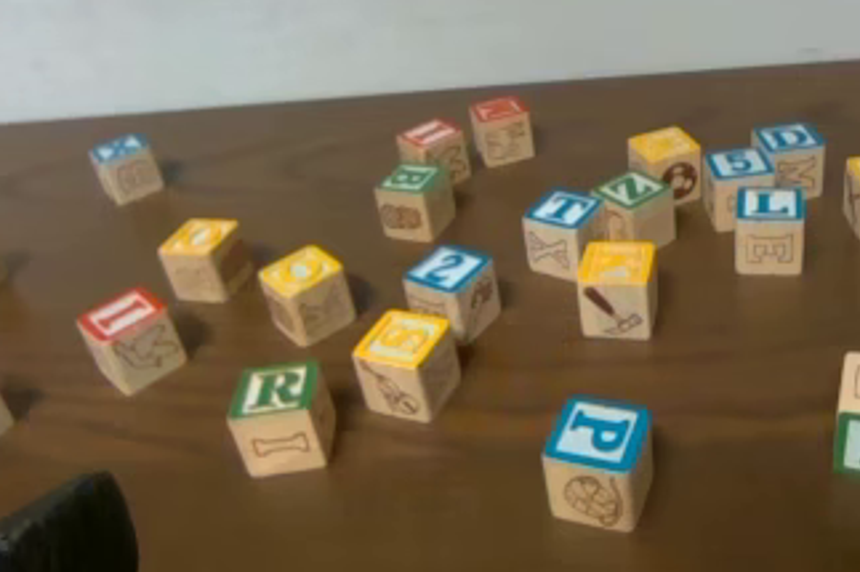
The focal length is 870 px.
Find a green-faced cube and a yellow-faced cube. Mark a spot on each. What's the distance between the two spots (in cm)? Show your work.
Green-faced cube: at (280, 405), depth ≈ 31.5 cm
Yellow-faced cube: at (406, 352), depth ≈ 33.2 cm
Difference across the image ≈ 4.6 cm
Depth difference = 33.2 − 31.5 = 1.7 cm
Distance = √(difference across the image² + depth difference²) = √(4.6² + 1.7²) = 4.9 cm
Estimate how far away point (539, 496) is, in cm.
30.7
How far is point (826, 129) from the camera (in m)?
0.52
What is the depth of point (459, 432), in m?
0.34
